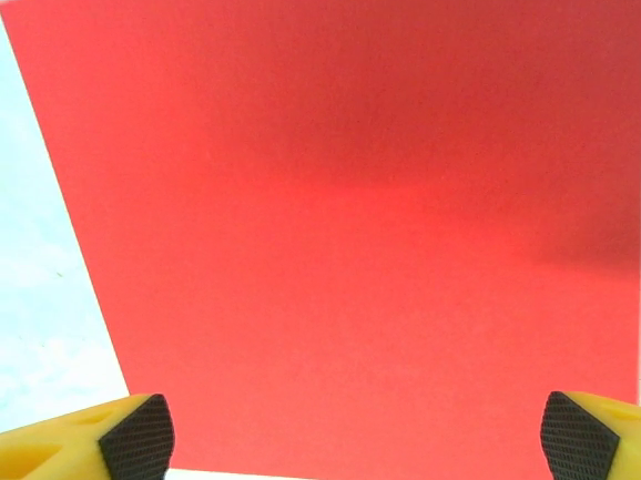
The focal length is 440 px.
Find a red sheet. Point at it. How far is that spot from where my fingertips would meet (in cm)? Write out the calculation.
Where the fingertips would meet: pixel (356, 415), depth: about 9.3 cm
Red sheet: pixel (353, 198), depth: about 13.4 cm
Forward = object depth - fingertip depth = 13.4 - 9.3 = 4.1 cm
Right of the fingertips: about 0.0 cm
Down from the fingertips: about -5.1 cm
Distance = sqrt(forward^2 + right^2 + down^2) = sqrt(4.1^2 + 0.0^2 + (-5.1)^2) = 6.5 cm
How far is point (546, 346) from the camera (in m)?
0.13
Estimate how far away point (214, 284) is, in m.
0.16
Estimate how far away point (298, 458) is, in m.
0.17
